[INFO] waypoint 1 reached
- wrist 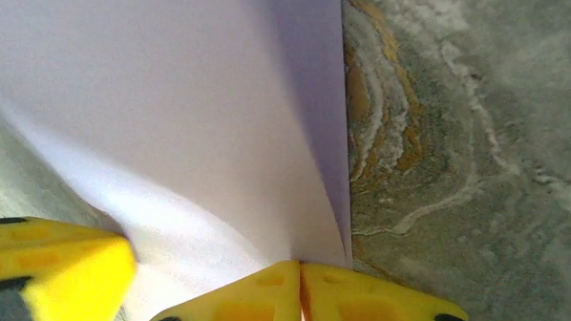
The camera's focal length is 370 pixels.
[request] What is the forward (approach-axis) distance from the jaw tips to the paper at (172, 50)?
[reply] 8 millimetres
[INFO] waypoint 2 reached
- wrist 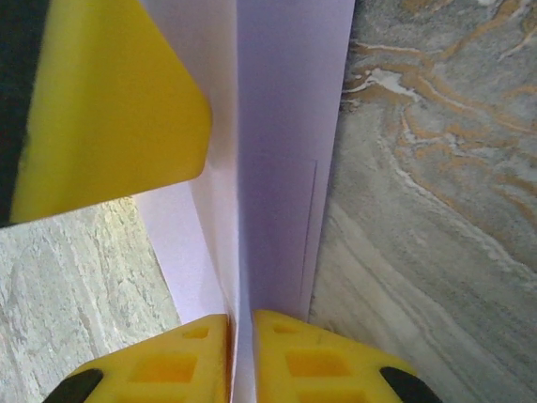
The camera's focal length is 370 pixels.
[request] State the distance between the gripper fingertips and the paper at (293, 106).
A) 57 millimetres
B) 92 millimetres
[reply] A) 57 millimetres
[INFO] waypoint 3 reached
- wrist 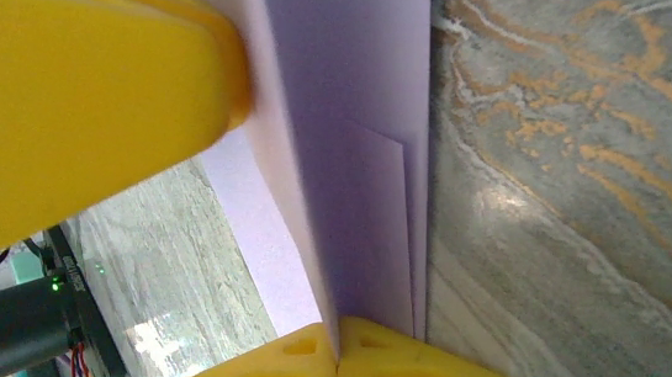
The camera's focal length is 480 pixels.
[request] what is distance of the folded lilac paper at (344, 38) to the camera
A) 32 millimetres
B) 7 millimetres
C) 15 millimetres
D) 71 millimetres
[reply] D) 71 millimetres
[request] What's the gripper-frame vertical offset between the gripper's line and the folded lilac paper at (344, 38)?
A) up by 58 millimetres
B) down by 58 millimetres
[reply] A) up by 58 millimetres
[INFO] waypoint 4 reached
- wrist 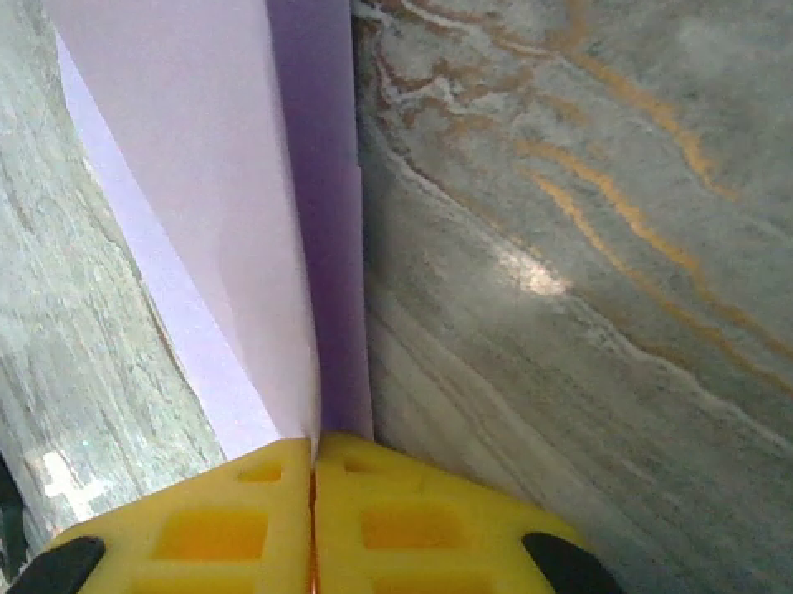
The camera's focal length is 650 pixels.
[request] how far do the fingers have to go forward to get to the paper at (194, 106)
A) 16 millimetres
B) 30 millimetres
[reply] B) 30 millimetres
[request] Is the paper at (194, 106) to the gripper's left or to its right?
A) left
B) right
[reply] A) left
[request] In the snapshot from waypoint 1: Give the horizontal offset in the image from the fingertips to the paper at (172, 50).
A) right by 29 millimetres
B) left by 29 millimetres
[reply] B) left by 29 millimetres
